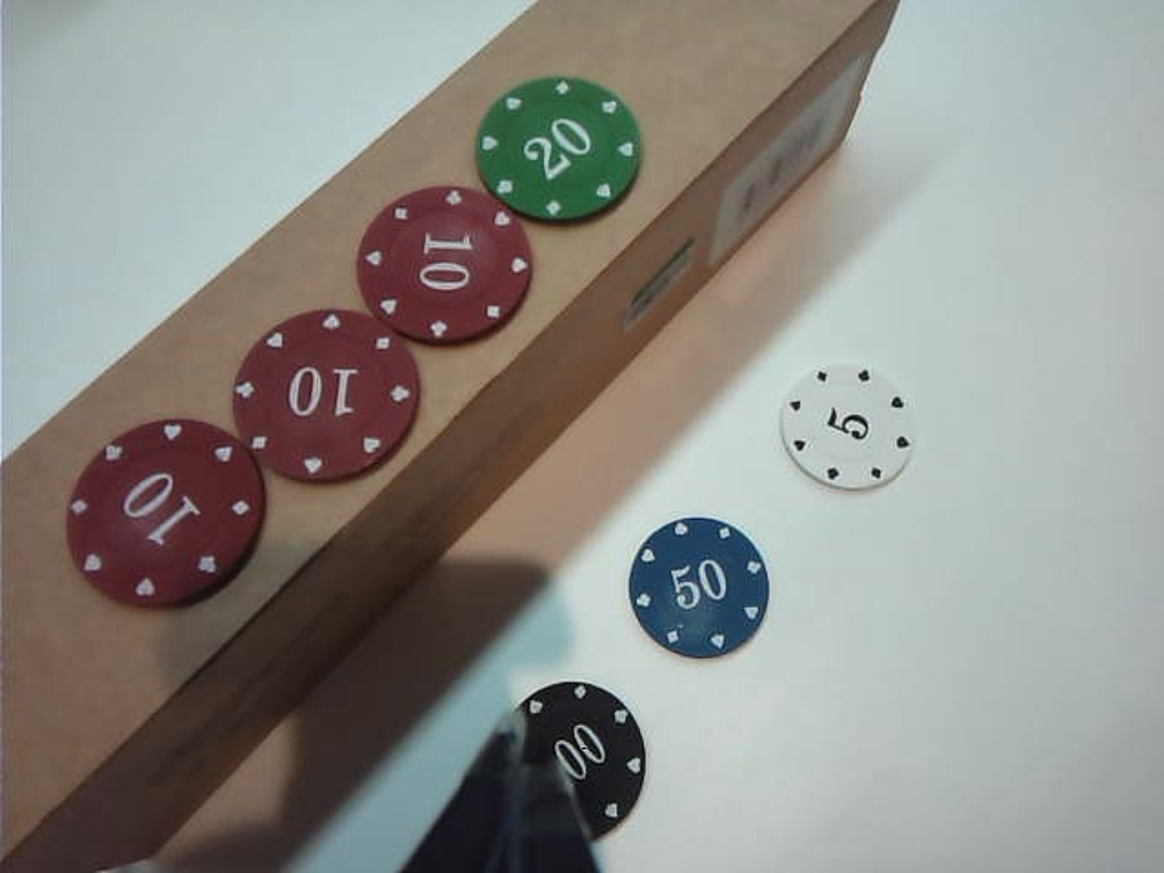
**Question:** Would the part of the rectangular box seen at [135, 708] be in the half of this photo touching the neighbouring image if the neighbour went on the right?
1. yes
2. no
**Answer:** 2

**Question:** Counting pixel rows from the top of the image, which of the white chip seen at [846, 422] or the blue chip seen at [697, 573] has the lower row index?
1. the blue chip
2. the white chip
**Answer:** 2

